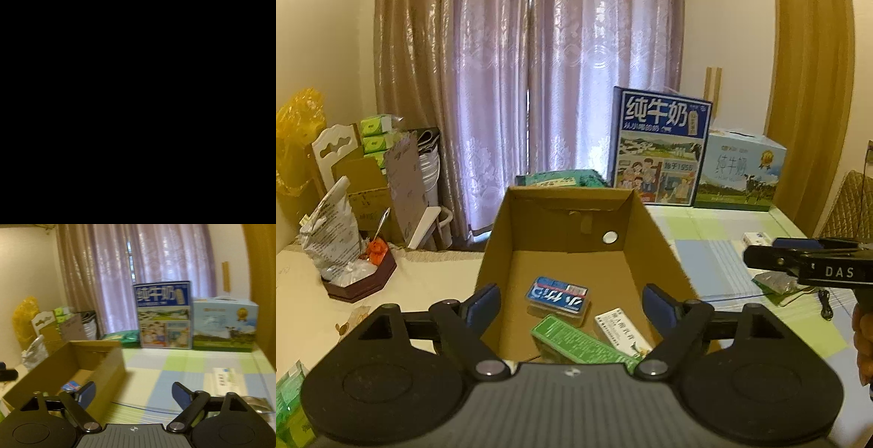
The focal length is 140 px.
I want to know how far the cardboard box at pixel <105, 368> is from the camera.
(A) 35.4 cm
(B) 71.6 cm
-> (A) 35.4 cm
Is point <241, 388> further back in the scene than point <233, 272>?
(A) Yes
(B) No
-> (B) No
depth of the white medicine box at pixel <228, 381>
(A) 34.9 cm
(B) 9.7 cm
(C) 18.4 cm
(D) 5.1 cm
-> (A) 34.9 cm
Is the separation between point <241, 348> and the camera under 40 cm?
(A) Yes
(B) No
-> (B) No
